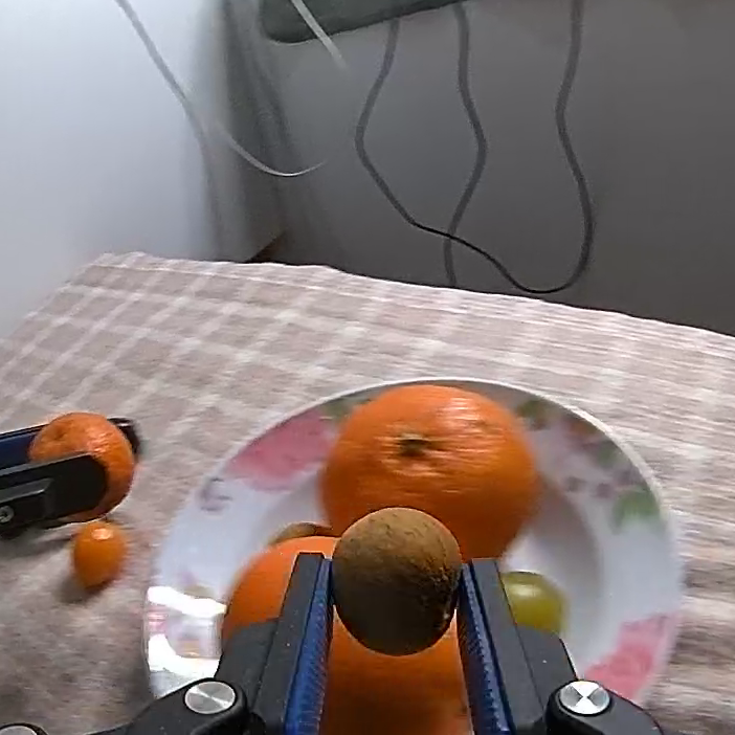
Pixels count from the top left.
The small brown round fruit at (397, 578) is where the flowered white plate at (656, 588) needs to go. Does it have to move closer to the camera or farther from the camera? Closer
In this gripper camera view, is the small brown round fruit at (397, 578) too wide to fit between fingers that open to 0.4 inches? Write 1 for yes and 0 for no. 1
Relative to the flowered white plate at (656, 588), tell me if the small brown round fruit at (397, 578) is right or left in the image. Left
